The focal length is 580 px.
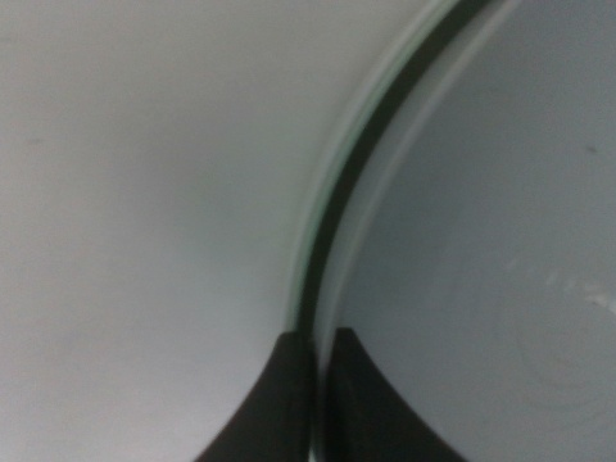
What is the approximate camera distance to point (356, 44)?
13.1 cm

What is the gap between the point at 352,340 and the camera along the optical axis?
0.113 metres

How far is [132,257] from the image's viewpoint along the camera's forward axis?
5.10 inches

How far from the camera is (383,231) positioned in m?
0.127

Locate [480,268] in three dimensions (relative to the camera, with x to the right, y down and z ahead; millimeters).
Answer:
(40, 9, 137)

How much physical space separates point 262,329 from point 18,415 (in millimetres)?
59

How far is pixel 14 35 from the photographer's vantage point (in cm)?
10.7

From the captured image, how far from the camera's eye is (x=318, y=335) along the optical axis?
127 millimetres

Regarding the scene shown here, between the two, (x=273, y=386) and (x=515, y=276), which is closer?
(x=273, y=386)

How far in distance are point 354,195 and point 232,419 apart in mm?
61

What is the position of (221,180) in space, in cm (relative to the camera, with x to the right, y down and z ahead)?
(-1.9, -1.1, 13.0)

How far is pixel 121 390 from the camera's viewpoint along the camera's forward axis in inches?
5.54

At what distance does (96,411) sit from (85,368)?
0.013 meters

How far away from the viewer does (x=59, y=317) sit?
0.129m

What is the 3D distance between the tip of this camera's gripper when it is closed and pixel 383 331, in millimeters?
23

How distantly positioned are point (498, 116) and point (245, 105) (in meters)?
0.054

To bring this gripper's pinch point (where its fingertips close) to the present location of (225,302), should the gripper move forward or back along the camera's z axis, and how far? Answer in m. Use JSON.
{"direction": "forward", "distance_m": 0.023}

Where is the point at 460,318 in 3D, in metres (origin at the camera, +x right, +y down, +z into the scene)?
(0.037, 0.021, 0.141)

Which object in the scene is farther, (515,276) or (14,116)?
(515,276)

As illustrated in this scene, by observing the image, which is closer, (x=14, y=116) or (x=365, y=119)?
(x=14, y=116)

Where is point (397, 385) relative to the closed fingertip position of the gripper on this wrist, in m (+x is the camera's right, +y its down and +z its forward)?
(0.019, 0.009, 0.024)

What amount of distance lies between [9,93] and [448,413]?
0.412 ft

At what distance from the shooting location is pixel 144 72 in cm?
11.7

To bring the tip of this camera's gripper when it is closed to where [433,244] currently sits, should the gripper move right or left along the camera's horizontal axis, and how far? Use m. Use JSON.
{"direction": "right", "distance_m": 0.025}
